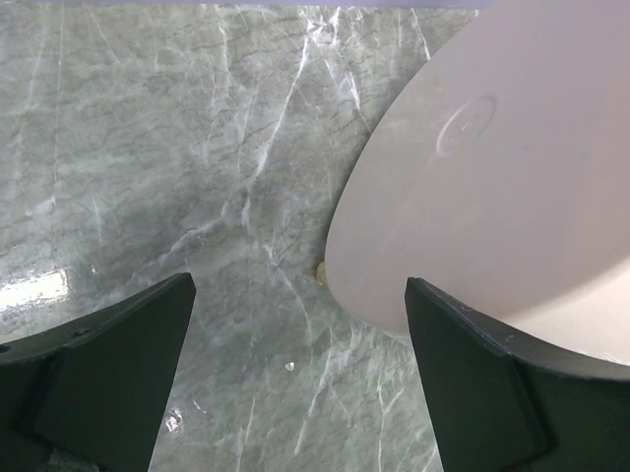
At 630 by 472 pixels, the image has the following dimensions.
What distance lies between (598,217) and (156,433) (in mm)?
151

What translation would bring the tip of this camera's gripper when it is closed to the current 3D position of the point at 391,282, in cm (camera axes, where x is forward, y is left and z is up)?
(4.4, -4.5, -0.4)

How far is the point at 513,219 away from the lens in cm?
14.4

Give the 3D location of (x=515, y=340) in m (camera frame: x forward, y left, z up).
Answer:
(0.085, -0.045, -0.023)

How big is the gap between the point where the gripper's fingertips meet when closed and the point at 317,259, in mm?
157

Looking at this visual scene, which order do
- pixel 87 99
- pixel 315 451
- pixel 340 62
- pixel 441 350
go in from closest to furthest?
pixel 441 350 → pixel 87 99 → pixel 315 451 → pixel 340 62

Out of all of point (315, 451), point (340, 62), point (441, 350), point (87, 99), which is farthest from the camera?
point (340, 62)

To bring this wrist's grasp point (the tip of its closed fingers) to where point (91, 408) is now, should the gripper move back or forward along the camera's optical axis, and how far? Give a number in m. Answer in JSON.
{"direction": "back", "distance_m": 0.066}

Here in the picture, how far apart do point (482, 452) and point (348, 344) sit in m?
0.235

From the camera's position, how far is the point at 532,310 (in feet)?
0.402

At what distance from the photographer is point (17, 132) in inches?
8.72

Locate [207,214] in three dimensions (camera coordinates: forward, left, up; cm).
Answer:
(26.8, 7.4, 1.6)

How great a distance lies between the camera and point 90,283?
0.234m

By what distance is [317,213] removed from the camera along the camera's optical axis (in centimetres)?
30.8

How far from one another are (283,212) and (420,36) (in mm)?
227

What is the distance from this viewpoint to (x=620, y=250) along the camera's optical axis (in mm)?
108

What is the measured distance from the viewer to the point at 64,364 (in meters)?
0.074

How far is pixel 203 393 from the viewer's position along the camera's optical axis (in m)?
0.261

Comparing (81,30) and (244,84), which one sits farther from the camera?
(244,84)

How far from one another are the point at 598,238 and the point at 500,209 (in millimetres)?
41

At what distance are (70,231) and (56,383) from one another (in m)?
0.189

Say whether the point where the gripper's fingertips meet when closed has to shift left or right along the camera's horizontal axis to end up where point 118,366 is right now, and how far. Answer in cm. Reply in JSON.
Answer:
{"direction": "left", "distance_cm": 4.2}

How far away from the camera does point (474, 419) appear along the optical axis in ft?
0.284

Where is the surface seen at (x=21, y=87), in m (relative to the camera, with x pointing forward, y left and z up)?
(0.223, 0.172, 0.089)

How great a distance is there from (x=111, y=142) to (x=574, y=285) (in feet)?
0.837

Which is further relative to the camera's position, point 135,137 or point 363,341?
point 363,341

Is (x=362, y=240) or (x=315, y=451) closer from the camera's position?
(x=362, y=240)
